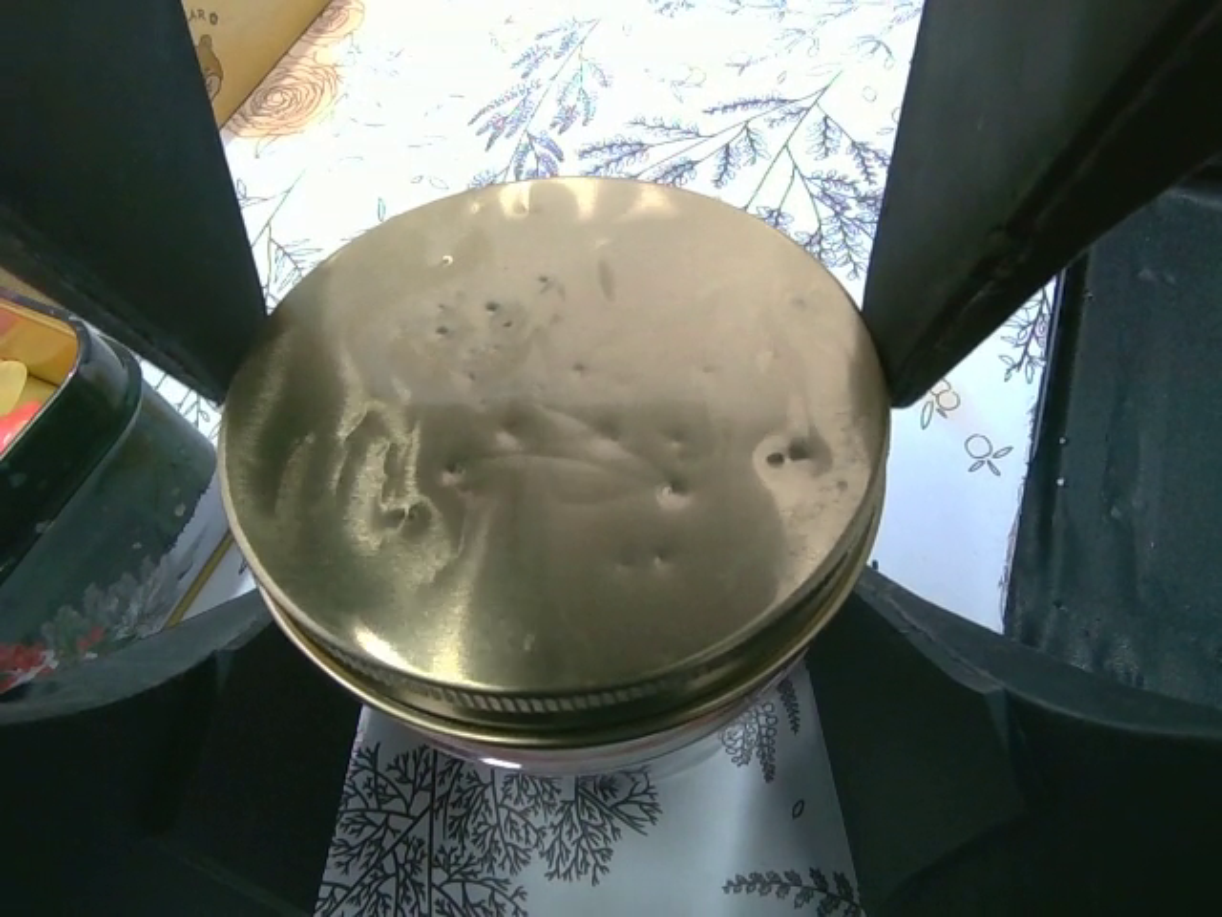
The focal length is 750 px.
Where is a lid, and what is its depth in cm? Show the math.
Pixel: (554, 440)
Opposite edges: (222, 474), (887, 439)
Size in the image = √((887 − 222)² + (474 − 439)²) = 666 px
Physical size ≈ 7.7 cm
Distance = focal length × physical size ÷ size in the image = 750 × 7.7 ÷ 666 = 8.7 cm
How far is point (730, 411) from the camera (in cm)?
8.8
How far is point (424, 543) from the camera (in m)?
0.081
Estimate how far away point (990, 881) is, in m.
0.077
